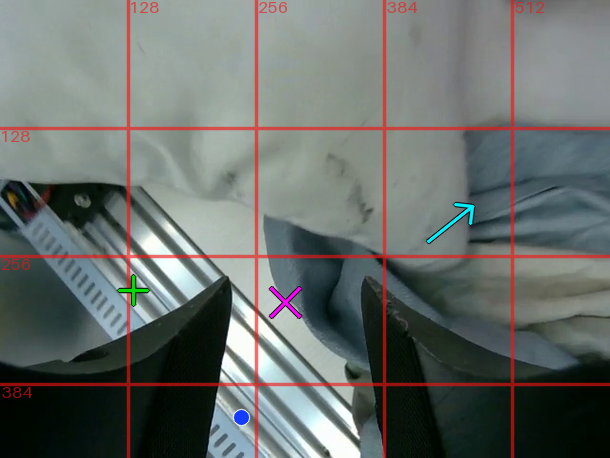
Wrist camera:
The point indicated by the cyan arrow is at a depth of 11 in.
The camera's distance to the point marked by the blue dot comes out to 13 in.
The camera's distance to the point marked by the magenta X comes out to 13 in.
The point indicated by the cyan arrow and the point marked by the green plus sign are 12 in apart.
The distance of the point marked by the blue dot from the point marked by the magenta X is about 5 in.
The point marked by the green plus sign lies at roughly 14 in from the camera.
